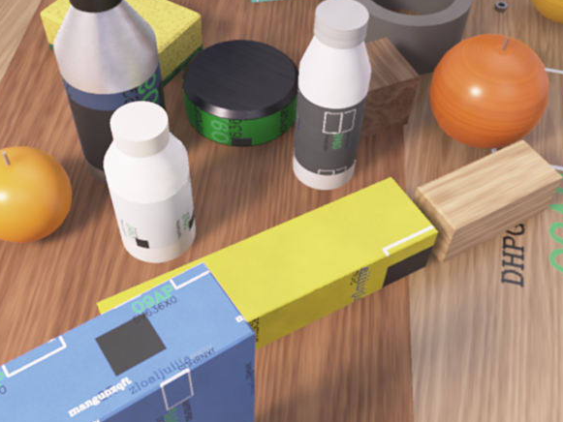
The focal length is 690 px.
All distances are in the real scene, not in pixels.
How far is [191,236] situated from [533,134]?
0.270 m

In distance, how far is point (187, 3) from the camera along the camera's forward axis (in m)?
0.603

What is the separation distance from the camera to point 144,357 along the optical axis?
215 mm

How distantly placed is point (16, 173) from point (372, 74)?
0.243m

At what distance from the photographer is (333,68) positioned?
1.311 feet

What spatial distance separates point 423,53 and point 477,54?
82mm

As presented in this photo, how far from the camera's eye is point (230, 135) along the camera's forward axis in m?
0.486

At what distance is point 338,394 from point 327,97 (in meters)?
0.173

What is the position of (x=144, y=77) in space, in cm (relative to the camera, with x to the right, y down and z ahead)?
(-8.1, -7.9, 41.1)

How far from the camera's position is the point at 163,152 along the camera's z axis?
0.378 m

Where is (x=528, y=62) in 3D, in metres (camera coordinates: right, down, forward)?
(0.164, -0.099, 0.459)

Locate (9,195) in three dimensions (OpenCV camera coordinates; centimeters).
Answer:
(-15.7, -0.9, 40.1)

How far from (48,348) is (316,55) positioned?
0.247 metres

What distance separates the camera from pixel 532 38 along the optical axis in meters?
0.591

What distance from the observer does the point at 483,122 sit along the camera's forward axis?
0.461 m

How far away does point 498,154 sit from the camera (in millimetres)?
451

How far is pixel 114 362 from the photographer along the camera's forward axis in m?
0.214

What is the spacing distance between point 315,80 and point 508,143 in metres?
0.158
